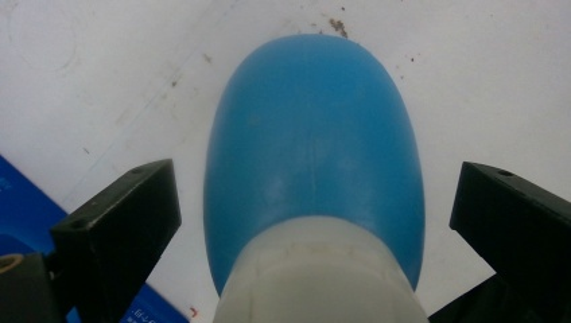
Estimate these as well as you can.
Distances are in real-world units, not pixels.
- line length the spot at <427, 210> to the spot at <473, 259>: 0.062 metres.
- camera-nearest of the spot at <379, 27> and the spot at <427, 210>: The spot at <379, 27>.
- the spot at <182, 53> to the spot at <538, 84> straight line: 0.253 metres.
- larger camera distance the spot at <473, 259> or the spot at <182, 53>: The spot at <473, 259>.
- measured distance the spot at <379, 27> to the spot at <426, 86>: 0.054 metres.
